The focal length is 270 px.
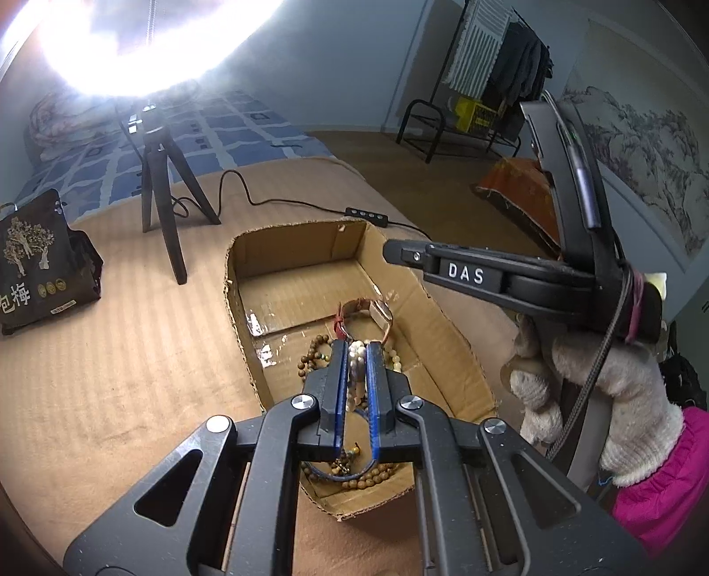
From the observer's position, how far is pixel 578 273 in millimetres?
80

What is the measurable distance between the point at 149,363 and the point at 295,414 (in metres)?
0.231

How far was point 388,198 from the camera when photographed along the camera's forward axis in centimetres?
120.8

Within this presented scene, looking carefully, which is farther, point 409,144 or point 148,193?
point 409,144

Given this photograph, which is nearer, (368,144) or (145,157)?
(145,157)

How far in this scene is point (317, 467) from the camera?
179 mm

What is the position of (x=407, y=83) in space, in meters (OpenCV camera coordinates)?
(0.402, -1.508, 1.670)

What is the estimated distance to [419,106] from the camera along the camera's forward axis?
1723 mm

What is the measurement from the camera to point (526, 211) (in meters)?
1.307

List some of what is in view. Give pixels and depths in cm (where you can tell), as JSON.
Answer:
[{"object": "blue bangle", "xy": [327, 476]}, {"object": "open cardboard box", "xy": [448, 337], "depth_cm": 24.7}, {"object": "red-brown strap", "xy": [364, 310], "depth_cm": 30.4}]

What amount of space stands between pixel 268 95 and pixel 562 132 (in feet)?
5.467

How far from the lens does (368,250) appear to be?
0.334m

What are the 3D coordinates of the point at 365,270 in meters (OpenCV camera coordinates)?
(0.013, -0.011, 0.344)

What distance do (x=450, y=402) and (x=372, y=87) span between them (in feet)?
6.539

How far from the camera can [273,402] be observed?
0.210 metres

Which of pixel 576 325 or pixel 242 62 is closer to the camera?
pixel 576 325

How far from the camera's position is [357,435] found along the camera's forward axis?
0.682 feet

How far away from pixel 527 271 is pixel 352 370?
0.082 meters
